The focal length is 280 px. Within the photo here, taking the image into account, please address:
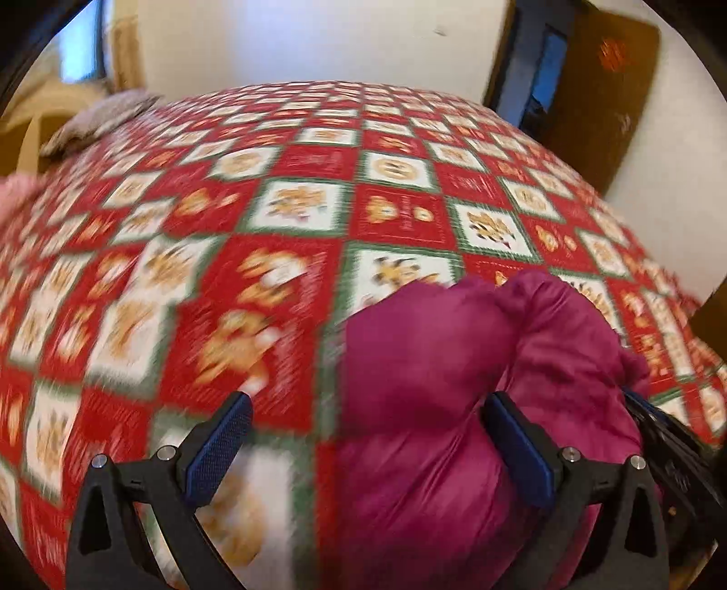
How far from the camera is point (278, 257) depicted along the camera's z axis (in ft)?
0.62

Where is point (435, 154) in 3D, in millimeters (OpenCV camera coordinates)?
(97, -222, 342)

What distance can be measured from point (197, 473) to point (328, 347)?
0.322 ft

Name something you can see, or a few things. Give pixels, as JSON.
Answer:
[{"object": "jacket", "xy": [436, 363]}]

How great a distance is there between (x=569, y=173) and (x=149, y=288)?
0.75 m

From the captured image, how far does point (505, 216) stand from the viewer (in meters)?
0.26

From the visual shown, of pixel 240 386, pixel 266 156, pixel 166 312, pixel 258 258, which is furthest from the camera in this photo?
pixel 266 156

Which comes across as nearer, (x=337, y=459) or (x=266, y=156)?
(x=337, y=459)

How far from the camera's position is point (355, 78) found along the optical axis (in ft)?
4.56

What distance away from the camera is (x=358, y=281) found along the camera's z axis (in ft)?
0.60

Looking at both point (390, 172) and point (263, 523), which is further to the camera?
point (390, 172)

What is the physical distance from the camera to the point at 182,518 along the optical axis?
39 mm

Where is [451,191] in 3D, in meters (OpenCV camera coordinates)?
(0.093, -0.132, 0.277)

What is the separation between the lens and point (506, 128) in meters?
0.58

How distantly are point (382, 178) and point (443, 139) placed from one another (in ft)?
0.74

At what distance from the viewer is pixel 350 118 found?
1.389 ft

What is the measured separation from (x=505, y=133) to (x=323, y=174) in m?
0.57

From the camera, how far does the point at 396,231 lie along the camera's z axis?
0.22 metres
